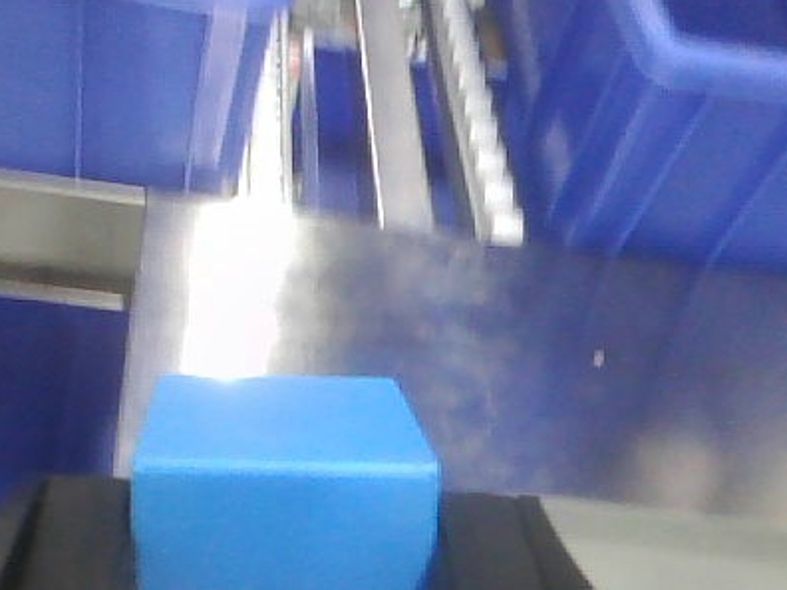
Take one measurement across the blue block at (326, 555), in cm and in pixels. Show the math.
Real span ≈ 3.2 cm
Opposite edges: (140, 555), (430, 555)
Apparent span = 430 − 140 = 290 px
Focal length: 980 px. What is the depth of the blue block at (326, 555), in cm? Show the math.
Depth = focal length × real span / apparent span = 980 × 3.2 / 290 = 10.8 cm
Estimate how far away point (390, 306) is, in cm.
54.0
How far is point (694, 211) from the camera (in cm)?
60.8
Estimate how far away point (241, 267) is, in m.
0.54
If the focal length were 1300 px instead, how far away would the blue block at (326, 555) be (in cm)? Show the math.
Depth = focal length × real span / apparent span = 1300 × 3.2 / 290 = 14.3 cm
